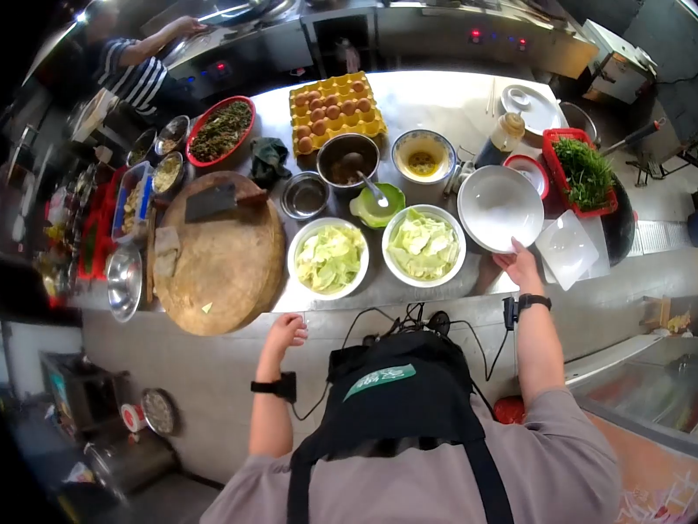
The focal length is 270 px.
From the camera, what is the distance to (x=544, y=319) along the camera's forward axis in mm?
398

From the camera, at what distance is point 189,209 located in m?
0.723

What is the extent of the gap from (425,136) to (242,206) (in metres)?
0.546

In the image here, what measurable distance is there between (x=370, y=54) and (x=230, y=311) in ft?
5.766

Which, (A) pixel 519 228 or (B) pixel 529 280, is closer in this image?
(B) pixel 529 280

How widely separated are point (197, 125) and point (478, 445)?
1.280 meters

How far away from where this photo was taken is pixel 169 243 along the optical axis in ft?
2.264

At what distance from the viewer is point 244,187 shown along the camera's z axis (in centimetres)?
69.4

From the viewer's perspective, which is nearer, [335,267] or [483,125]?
[335,267]

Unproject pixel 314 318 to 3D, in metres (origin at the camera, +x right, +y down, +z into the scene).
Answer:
(-0.203, 0.330, 1.544)

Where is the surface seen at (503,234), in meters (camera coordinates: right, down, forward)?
(0.383, -0.070, 0.586)

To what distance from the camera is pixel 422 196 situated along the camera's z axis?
70.7 cm

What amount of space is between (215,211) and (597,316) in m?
2.368

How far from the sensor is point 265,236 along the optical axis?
26.05 inches

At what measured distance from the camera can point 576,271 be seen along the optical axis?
22.05 inches

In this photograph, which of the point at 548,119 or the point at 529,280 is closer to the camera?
the point at 529,280

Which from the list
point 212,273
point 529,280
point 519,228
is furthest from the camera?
point 212,273

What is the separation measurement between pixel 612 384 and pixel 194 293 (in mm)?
2002

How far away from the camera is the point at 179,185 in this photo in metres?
0.866

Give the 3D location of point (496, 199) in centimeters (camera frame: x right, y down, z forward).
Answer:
(38.6, -16.7, 61.9)

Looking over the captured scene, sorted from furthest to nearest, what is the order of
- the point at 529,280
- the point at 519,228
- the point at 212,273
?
the point at 212,273, the point at 519,228, the point at 529,280

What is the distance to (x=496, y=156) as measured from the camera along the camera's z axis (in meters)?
0.586

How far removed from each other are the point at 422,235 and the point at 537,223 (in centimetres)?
32.9
